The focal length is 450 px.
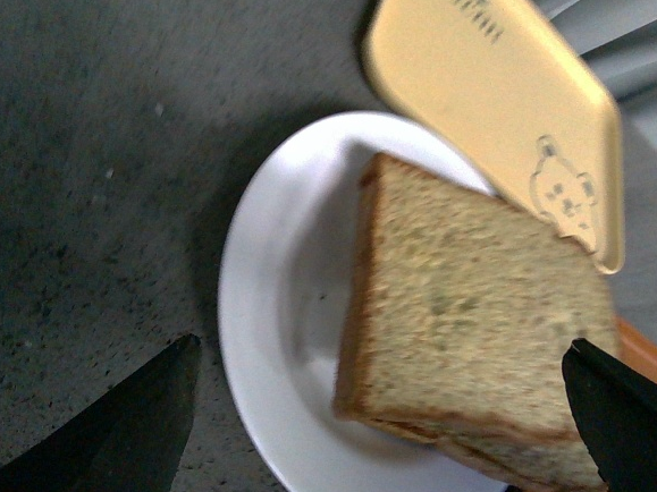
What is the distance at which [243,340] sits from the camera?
163 millimetres

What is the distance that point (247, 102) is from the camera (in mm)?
220

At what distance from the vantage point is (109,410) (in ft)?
0.24

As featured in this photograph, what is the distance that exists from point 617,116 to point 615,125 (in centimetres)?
5.4

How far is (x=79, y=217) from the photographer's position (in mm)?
164

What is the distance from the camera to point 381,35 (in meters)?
0.29

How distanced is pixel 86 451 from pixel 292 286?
0.435 feet

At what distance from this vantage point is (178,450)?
9.0 centimetres

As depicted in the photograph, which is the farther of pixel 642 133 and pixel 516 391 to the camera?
pixel 642 133

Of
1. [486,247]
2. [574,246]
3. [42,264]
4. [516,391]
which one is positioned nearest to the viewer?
[42,264]

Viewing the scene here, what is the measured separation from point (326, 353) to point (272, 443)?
49mm

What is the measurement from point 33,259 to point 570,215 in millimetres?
377

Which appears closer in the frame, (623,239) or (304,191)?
(304,191)

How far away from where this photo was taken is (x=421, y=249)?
18.5 centimetres

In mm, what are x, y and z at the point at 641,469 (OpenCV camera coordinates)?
(55, 39, 76)

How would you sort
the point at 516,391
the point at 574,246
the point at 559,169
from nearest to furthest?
the point at 516,391 < the point at 574,246 < the point at 559,169

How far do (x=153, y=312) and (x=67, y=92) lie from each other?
0.09 meters

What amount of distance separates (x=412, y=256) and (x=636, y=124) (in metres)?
0.52

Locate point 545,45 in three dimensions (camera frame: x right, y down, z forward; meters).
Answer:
(0.212, -0.196, 0.439)

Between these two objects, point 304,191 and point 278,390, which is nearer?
point 278,390

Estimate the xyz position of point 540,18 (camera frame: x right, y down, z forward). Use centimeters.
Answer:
(20.4, -21.9, 43.2)

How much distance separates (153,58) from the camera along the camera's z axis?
0.20m

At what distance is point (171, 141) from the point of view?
0.19 m
